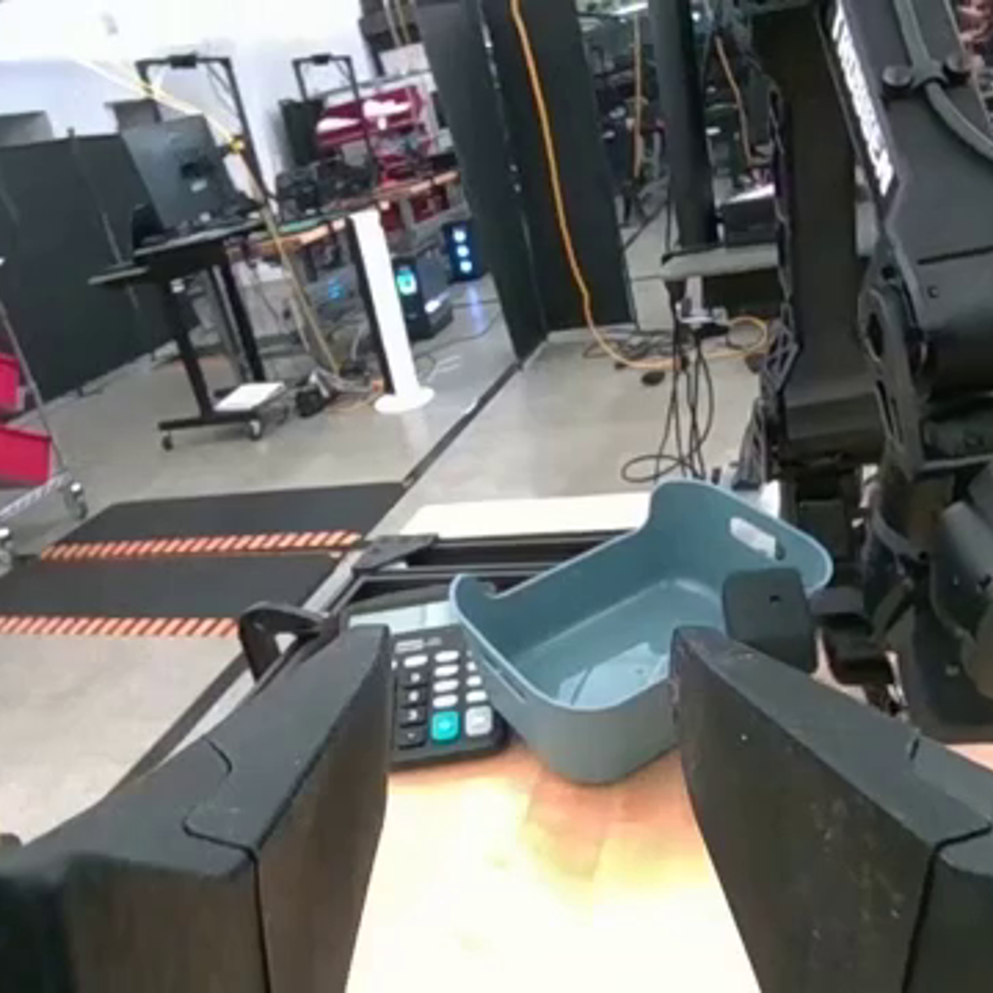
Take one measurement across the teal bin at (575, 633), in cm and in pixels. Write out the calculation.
Actual size ≈ 21.6 cm
Opposite edges: (491, 699), (819, 549)
Apparent size = sqrt((819 - 491)^2 + (699 - 549)^2) = 361 px
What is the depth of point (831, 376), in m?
0.545
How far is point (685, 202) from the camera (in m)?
1.067
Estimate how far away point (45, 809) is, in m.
2.002
